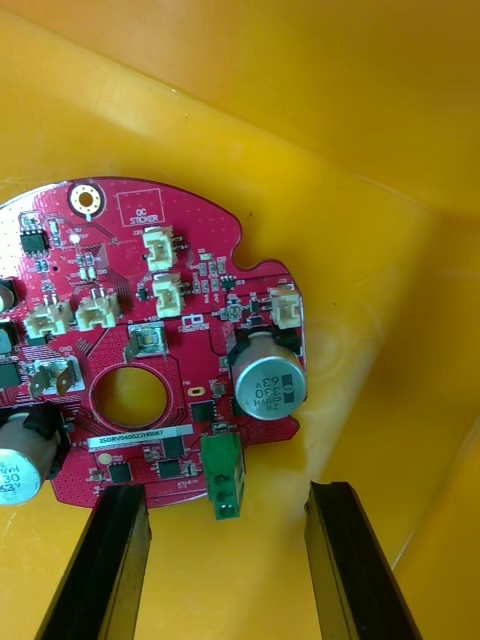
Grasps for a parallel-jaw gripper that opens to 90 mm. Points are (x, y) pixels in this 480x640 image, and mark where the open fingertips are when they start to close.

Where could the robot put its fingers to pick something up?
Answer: [[162, 471], [282, 458]]

